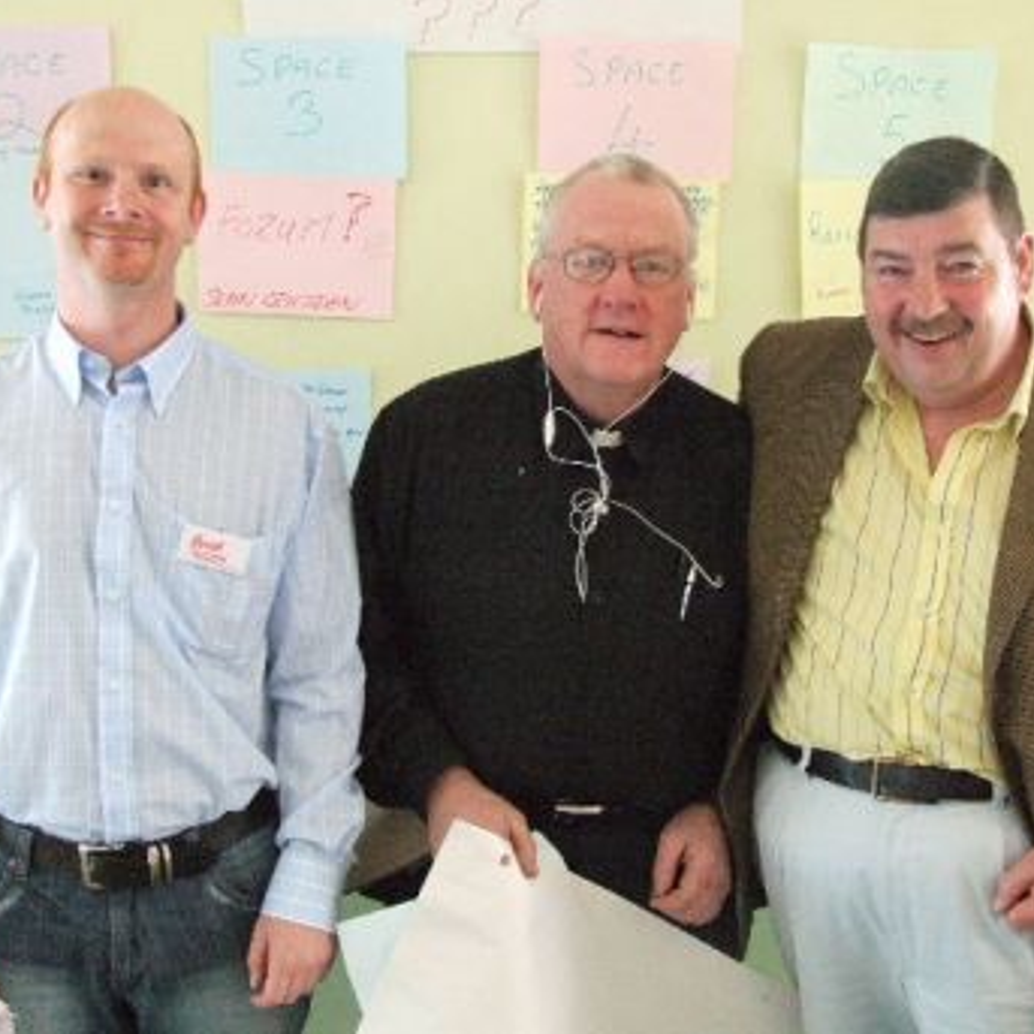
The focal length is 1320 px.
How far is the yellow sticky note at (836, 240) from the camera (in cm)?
190.5
